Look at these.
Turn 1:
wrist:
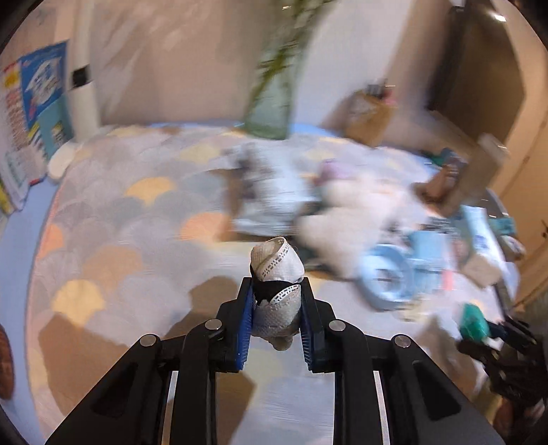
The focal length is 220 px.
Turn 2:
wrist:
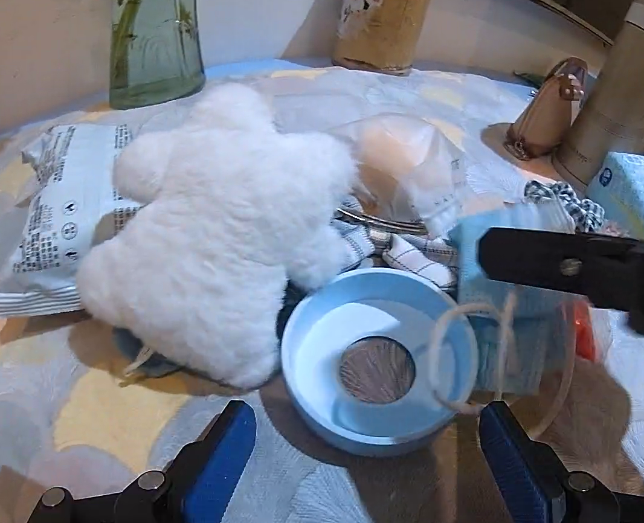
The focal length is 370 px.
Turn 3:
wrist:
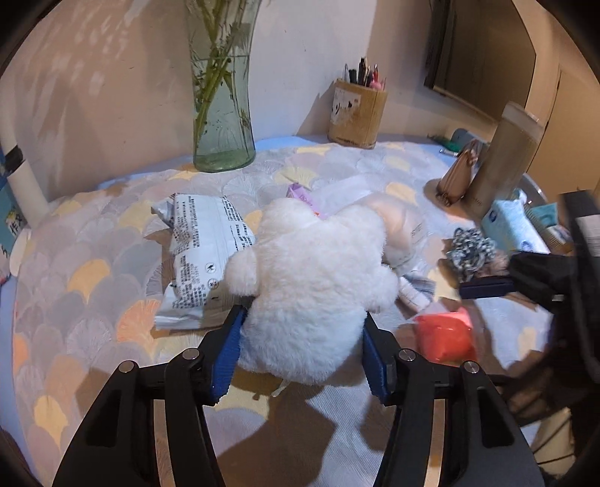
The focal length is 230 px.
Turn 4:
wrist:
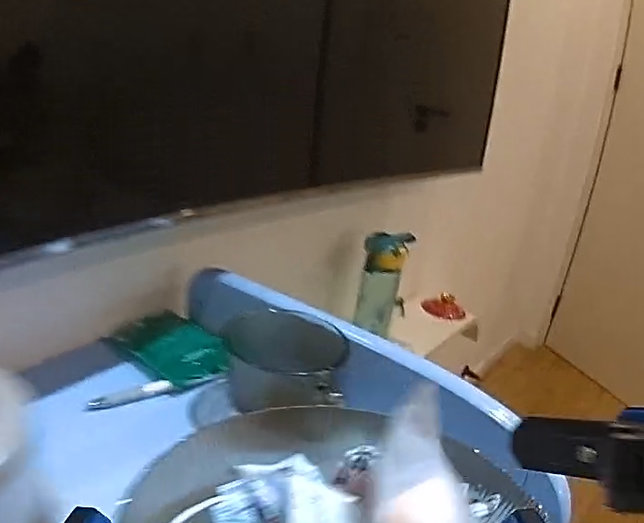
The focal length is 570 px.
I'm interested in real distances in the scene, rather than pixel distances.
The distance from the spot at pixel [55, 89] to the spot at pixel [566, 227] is 220.3 centimetres.
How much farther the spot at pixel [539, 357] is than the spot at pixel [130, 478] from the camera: 203.2 centimetres.
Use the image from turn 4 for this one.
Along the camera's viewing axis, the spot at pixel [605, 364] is 228.1 centimetres out.
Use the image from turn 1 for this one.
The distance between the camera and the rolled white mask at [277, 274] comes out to 10.4 centimetres.
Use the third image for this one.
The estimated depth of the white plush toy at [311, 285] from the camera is 9.4 centimetres.
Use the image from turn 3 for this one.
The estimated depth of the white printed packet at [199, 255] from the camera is 13.1 centimetres.
